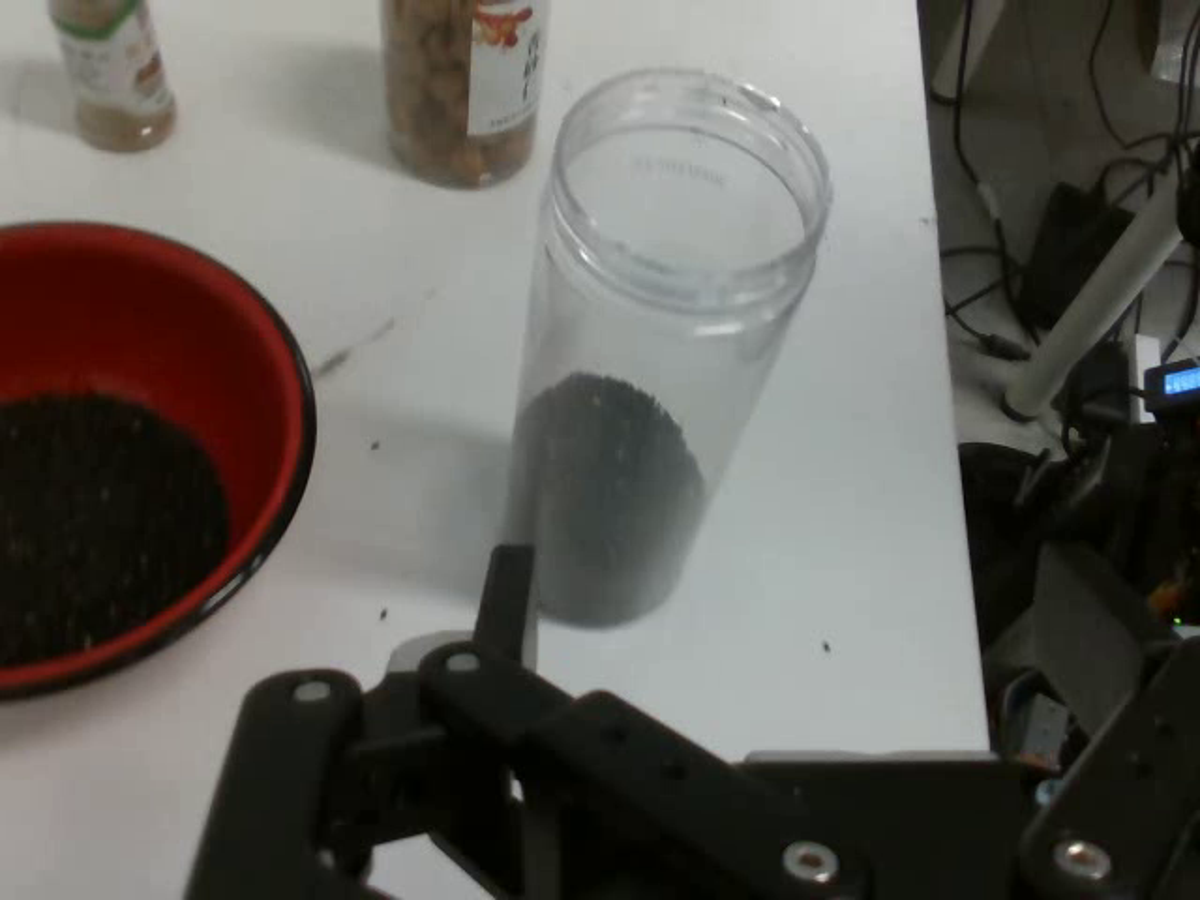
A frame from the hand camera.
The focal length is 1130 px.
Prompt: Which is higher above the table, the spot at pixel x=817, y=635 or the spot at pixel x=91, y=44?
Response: spot at pixel x=91, y=44

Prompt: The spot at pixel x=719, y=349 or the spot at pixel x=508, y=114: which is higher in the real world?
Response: spot at pixel x=719, y=349

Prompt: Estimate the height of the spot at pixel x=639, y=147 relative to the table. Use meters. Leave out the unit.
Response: 0.166

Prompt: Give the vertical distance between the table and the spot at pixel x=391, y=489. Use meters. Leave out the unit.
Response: 0.000

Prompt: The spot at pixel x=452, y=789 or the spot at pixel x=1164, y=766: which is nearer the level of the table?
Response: spot at pixel x=452, y=789

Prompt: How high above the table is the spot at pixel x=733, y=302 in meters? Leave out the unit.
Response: 0.166

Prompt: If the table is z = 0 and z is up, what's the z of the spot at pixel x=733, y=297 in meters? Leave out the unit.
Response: 0.167

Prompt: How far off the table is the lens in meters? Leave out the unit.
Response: 0.345

